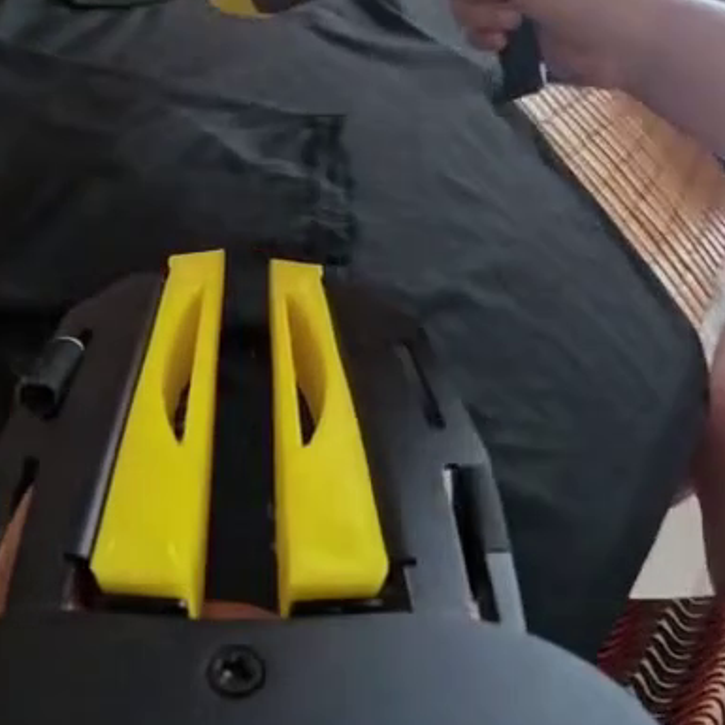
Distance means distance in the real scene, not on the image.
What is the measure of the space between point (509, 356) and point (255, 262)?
0.158m

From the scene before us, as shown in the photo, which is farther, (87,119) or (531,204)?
(531,204)

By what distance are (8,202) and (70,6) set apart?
175 millimetres

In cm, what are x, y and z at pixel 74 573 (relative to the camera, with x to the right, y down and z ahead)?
(-3.5, 2.9, 6.0)

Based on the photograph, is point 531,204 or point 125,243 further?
point 531,204

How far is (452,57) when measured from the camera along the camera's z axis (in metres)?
0.412

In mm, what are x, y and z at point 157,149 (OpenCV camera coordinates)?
(-107, -111, 250)

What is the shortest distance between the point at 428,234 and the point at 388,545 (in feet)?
0.887

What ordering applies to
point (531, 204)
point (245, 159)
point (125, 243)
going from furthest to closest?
point (531, 204)
point (245, 159)
point (125, 243)

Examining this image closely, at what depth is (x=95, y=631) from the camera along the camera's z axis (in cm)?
5.1

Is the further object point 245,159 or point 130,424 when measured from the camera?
point 245,159

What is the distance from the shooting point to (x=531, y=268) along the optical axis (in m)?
0.351

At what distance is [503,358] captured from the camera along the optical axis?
31.1cm

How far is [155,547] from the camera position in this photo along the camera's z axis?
0.213 feet

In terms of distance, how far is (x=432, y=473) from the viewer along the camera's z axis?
0.080 m

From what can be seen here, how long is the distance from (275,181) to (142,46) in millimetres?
135

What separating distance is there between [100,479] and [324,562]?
0.108 ft

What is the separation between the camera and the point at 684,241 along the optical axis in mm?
495

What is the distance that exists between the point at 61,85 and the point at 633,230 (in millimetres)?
469

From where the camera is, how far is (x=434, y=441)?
8.5cm

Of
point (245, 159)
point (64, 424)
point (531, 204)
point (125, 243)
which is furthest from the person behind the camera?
point (531, 204)

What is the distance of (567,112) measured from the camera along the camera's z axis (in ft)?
1.582

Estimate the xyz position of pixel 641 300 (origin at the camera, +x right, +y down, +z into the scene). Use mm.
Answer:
(224, -40, 400)
